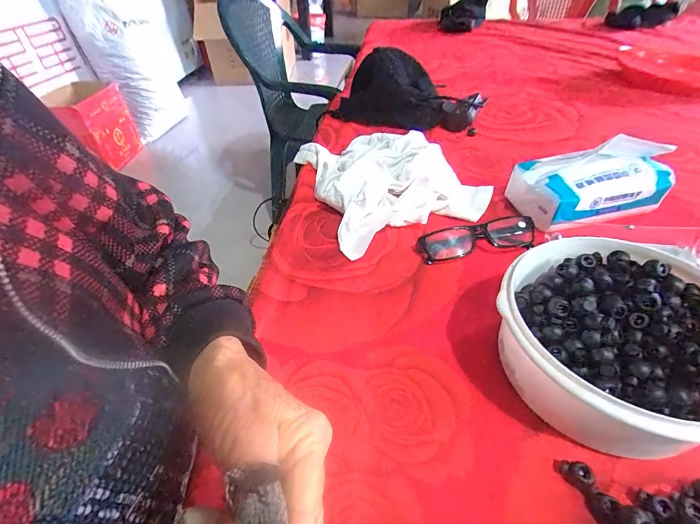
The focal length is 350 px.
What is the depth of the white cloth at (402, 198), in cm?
50.4
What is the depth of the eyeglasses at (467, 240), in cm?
40.3
